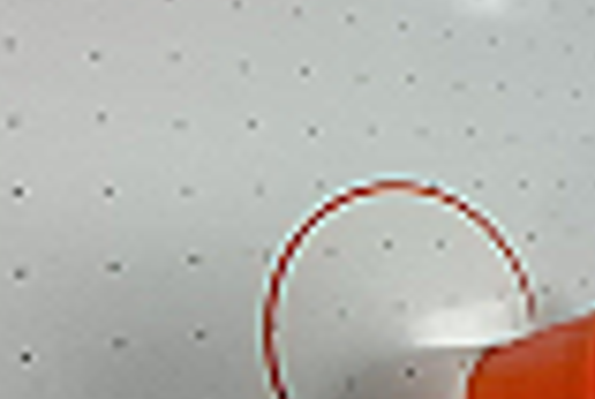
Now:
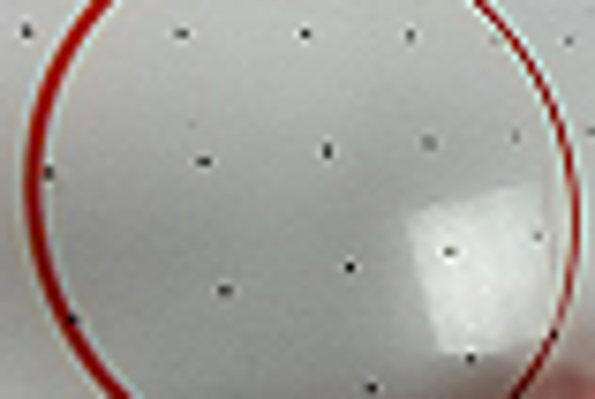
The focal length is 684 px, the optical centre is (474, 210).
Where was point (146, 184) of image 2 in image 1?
[313, 330]
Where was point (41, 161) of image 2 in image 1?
[268, 320]
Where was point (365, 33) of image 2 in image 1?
[418, 243]
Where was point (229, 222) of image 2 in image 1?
[350, 348]
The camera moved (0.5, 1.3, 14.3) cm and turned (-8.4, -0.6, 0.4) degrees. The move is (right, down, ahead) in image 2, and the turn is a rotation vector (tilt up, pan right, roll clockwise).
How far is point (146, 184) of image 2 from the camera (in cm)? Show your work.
In image 1: (313, 330)
Lens distortion: small
Corrected for the turn = (313, 330) rotated by (8.4, 0.6, -0.4) degrees = (323, 229)
Disparity in x = 323 - 146 = 177 px
Pixels from centre = 323 - 474 = -151 px
Depth = (focal length · move right - pixels from centre · move ahead) / disparity = (684 · 0.5 - (-151) · 14.3) / 177 = (342 - (-2159.3)) / 177 = 2501.3 / 177 = 14.1 cm
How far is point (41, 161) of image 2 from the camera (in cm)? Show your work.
In image 1: (268, 320)
Lens distortion: small
Corrected for the turn = (268, 320) rotated by (8.4, 0.6, -0.4) degrees = (279, 220)
Disparity in x = 279 - 41 = 238 px
Pixels from centre = 279 - 474 = -195 px
Depth = (focal length · move right - pixels from centre · move ahead) / disparity = (684 · 0.5 - (-195) · 14.3) / 238 = (342 - (-2788.5)) / 238 = 3130.5 / 238 = 13.2 cm
